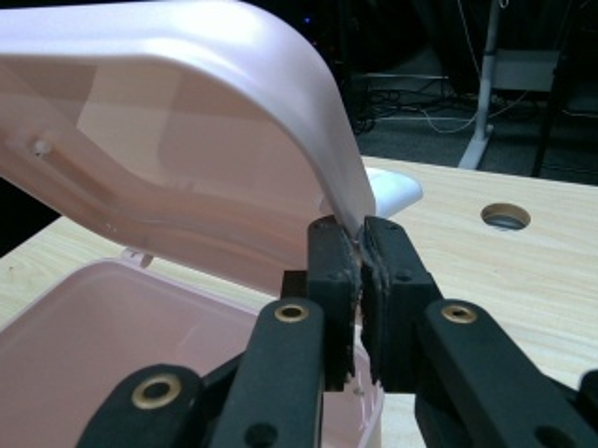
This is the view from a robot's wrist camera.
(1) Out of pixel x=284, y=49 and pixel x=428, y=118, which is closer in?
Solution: Pixel x=284, y=49.
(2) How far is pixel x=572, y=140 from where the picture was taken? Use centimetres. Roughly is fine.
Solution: ~159 cm.
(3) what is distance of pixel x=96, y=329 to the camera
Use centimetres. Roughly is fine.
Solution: ~28 cm.
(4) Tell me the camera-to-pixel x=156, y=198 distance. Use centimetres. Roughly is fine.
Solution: ~23 cm.
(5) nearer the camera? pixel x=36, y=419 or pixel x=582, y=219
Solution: Pixel x=36, y=419.
